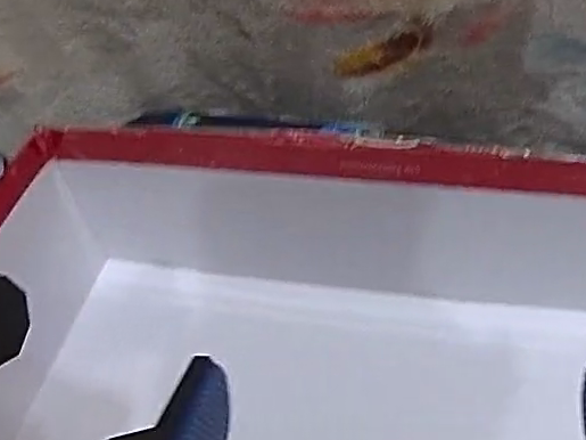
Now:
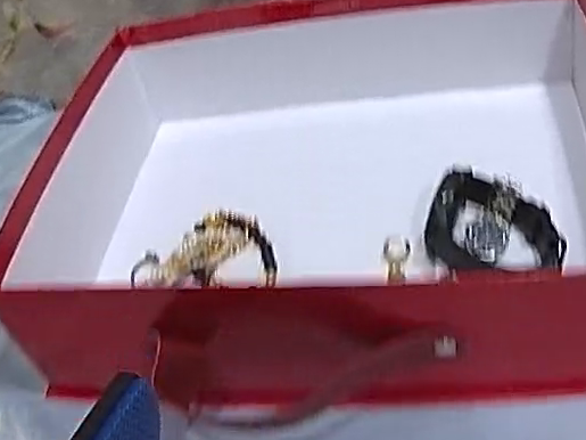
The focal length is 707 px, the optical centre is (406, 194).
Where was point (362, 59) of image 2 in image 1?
[414, 245]
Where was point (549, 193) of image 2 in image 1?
out of view
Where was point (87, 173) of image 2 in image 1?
out of view
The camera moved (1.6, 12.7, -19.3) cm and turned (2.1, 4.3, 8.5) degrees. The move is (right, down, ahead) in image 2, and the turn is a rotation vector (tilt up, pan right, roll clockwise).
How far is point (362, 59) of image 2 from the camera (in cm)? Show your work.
Same point in image 1: (414, 245)
Lens distortion: small
Without the rotation = (414, 245) rotated by (-2.1, -4.3, -8.5) degrees = (370, 273)
Shift in y = 273 − 59 = 214 px
Pixels from centre = 273 − 194 = 79 px
Depth = (focal length × move down − pixels from centre × move ahead) ÷ shift = (707 × 12.7 − 79 × (-19.3)) ÷ 214 = (8978.9 − (-1524.7)) ÷ 214 = 10503.6 ÷ 214 = 49.1 cm
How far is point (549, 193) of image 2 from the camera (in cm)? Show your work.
Same point in image 1: out of view, so can't triangulate
Estimated depth ≈ 42.4 cm
